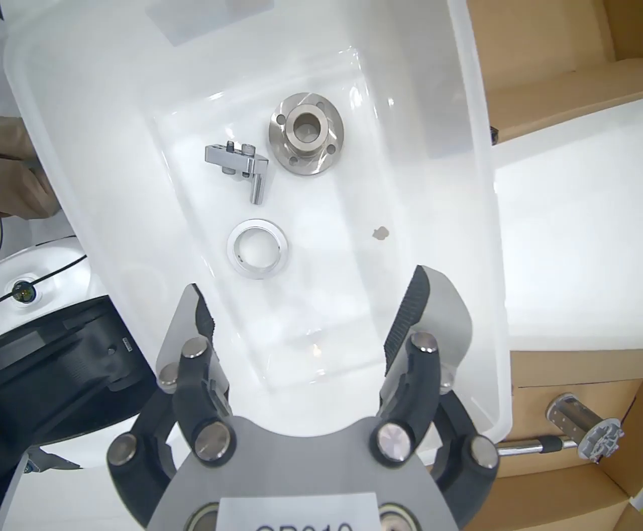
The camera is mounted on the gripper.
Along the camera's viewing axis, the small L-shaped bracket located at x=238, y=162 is 18 cm out.
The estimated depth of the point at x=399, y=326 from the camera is 9 cm.
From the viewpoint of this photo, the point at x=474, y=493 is 6 cm away.
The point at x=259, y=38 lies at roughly 17 cm from the camera.
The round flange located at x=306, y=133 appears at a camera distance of 18 cm.
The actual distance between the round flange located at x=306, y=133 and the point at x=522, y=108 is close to 15 cm.
